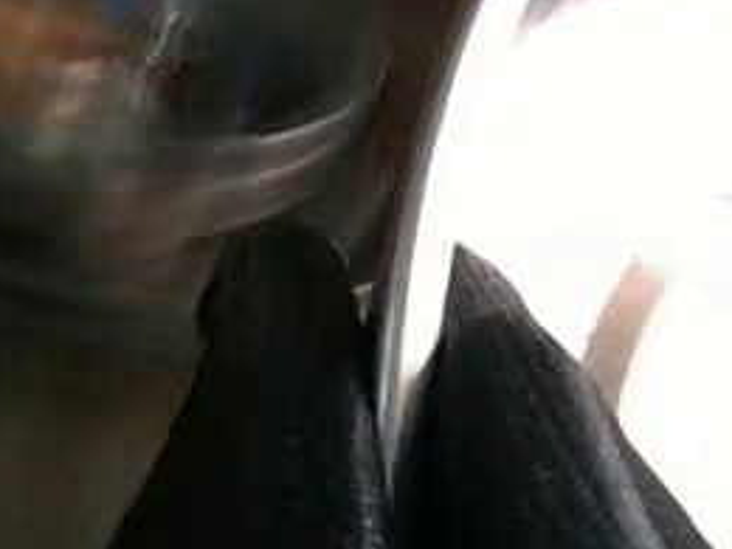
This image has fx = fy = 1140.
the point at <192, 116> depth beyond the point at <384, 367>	20.9 cm
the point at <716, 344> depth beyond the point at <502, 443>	7.8 cm
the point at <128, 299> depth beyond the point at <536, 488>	16.4 cm
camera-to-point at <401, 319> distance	7.7 cm
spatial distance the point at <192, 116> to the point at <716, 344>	17.0 cm
